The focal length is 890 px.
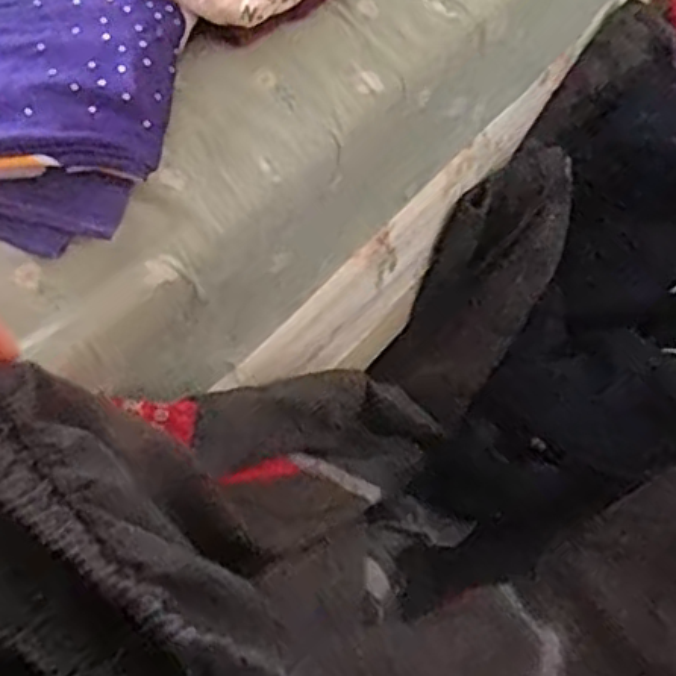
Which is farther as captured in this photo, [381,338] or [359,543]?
[381,338]

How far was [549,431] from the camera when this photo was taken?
826 millimetres

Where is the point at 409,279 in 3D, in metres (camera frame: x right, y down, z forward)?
(0.068, -0.057, 0.855)

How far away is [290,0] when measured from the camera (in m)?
0.621

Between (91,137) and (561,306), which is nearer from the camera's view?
(91,137)

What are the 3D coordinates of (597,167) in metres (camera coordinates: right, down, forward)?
(0.256, -0.170, 0.893)

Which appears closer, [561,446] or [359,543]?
[359,543]

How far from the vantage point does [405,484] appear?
839 millimetres

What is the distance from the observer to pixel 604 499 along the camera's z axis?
791 mm

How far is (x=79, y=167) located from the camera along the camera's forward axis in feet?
1.711

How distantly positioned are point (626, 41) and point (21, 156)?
0.659 metres

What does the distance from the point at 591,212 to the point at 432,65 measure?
0.963ft

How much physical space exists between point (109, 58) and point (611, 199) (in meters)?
0.532

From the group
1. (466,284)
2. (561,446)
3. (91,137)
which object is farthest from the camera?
(466,284)

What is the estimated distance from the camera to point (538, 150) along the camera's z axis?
0.903 meters

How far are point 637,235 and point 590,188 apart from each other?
63 mm

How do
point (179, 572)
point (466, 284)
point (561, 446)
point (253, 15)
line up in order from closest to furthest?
point (179, 572), point (253, 15), point (561, 446), point (466, 284)

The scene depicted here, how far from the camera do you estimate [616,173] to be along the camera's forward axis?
34.97 inches

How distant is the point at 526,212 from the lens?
898mm

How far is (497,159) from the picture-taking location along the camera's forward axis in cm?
88.1

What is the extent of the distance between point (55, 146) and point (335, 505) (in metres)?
0.349

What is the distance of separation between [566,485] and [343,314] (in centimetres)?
24.5

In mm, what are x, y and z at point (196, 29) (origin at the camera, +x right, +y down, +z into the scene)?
(-101, -220, 612)
